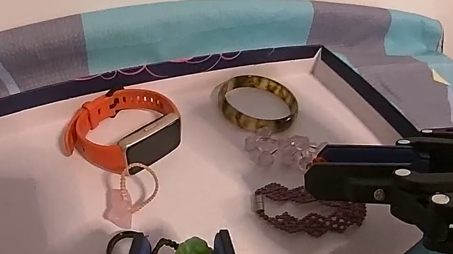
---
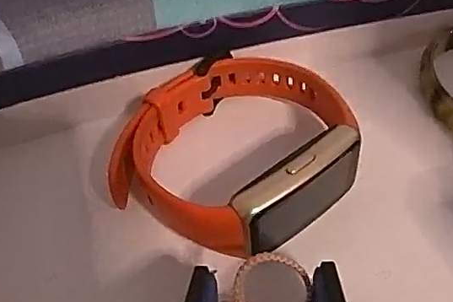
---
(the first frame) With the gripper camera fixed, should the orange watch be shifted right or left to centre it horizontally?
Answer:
right
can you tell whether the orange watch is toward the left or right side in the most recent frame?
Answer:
right
